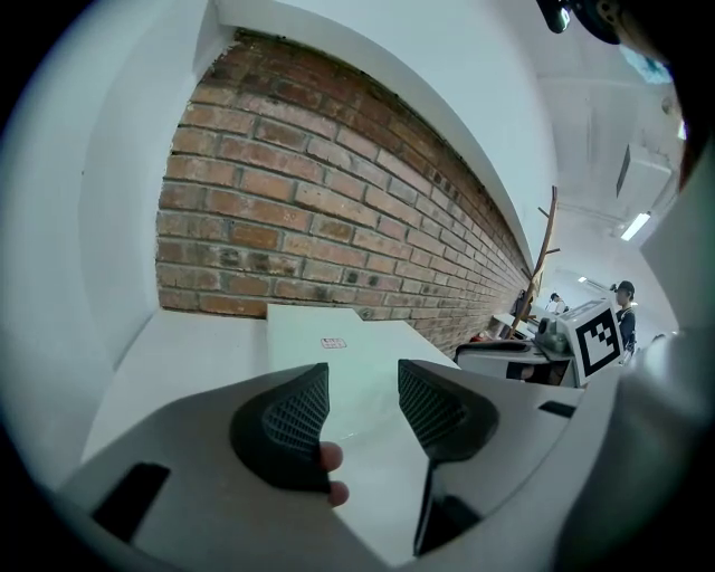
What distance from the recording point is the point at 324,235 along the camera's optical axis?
0.408 metres

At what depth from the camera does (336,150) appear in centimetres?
34.1

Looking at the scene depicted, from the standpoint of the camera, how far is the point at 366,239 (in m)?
0.469

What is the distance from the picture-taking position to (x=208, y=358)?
0.231 metres

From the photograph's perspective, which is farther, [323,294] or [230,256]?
[323,294]

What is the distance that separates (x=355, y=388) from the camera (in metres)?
0.233

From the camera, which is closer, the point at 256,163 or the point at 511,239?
the point at 256,163

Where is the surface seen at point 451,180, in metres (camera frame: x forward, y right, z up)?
(0.545, 0.359, 0.391)

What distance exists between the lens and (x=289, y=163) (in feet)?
1.014

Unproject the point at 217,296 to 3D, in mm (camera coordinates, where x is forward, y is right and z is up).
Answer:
(329, -327, -33)

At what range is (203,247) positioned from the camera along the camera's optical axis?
0.283 meters

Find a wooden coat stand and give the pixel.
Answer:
(544,251)

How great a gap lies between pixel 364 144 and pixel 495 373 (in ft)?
1.699

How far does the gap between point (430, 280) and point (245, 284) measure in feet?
2.140

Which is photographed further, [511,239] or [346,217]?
[511,239]

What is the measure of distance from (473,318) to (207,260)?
147.5cm

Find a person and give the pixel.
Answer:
[622, 298]

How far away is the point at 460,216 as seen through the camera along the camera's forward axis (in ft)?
2.100

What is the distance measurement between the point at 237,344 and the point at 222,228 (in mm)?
242
